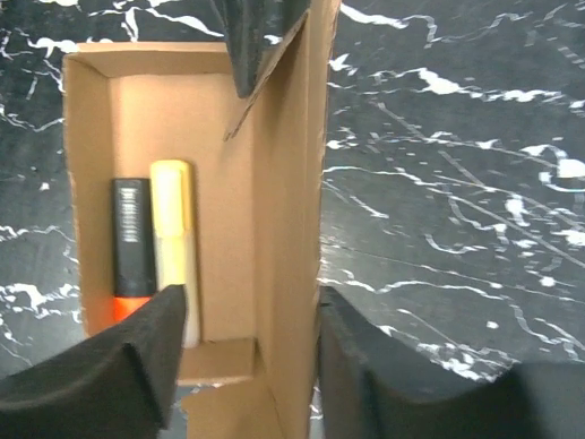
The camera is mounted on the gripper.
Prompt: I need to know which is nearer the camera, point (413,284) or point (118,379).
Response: Point (118,379), by the look of it.

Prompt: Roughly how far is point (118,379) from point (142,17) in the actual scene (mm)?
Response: Somewhere around 315 millimeters.

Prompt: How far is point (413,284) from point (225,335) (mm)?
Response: roughly 131 millimeters

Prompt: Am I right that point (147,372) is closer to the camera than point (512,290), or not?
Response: yes

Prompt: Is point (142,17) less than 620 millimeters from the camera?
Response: yes

